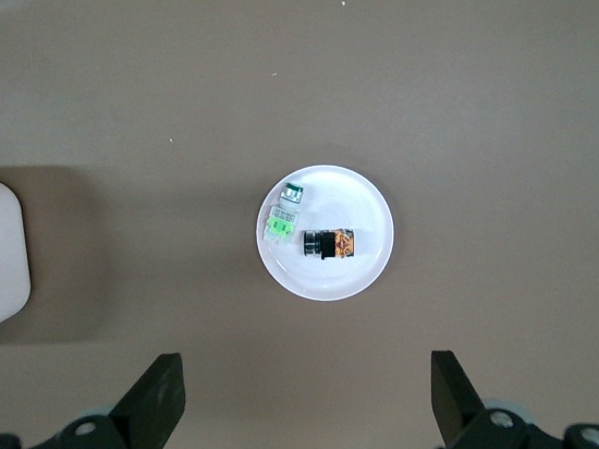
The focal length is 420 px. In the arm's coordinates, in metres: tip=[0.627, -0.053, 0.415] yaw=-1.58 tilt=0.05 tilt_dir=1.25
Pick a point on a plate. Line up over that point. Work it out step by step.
Plate: at (340, 199)
Where the gripper would land: (339, 219)
Gap right in the image: about 0.002 m
Gap up in the image: about 0.027 m
Image right, in the arm's axes = (cos(yaw), sin(yaw)) = (cos(-1.58), sin(-1.58)) = (-0.009, -1.000)
Image up, in the arm's axes = (-sin(yaw), cos(yaw)) = (1.000, -0.009)
Move = gap right * image right + gap up * image up = 0.002 * (-0.009, -1.000) + 0.027 * (1.000, -0.009) = (0.027, -0.002) m
Goal = tip + move = (0.627, -0.053) + (0.027, -0.002) = (0.654, -0.055) m
Length of the move = sqrt(0.027^2 + (-0.002)^2) = 0.027 m
Lined up before the move (within 0.02 m)? 0.027 >= 0.02, so no
